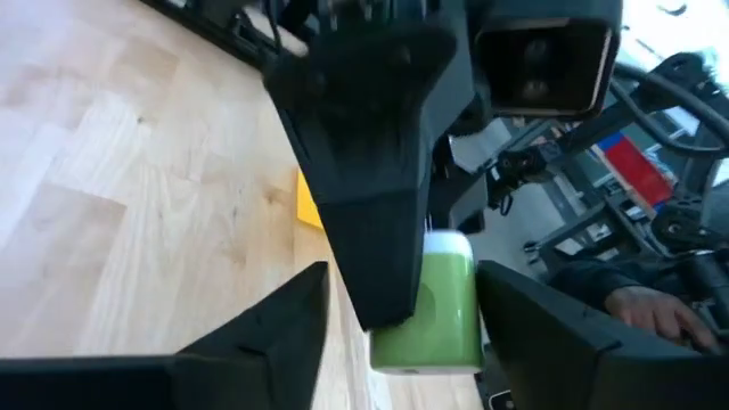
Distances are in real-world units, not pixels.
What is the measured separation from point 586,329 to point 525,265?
9.689ft

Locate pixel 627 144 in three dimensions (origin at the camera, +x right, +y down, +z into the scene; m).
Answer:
(2.061, -0.512, 2.901)

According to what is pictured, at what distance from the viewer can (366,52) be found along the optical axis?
89 millimetres

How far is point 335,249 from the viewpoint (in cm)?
9.4

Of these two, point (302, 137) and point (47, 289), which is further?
point (47, 289)

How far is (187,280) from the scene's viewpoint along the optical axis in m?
0.259

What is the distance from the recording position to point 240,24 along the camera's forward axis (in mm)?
470

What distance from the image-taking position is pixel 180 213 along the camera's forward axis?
0.286 metres

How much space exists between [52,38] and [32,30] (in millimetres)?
12

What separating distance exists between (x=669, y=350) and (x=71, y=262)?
0.903 feet

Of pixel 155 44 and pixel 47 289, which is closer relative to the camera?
pixel 47 289

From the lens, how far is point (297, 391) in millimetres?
76

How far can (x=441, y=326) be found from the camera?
9.0cm

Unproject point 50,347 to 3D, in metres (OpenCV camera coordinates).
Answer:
(-0.165, 0.072, 0.190)

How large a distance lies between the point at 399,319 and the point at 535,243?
122.99 inches

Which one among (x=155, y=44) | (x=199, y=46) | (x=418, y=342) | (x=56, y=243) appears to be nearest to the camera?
(x=418, y=342)

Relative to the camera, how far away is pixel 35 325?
0.625 feet
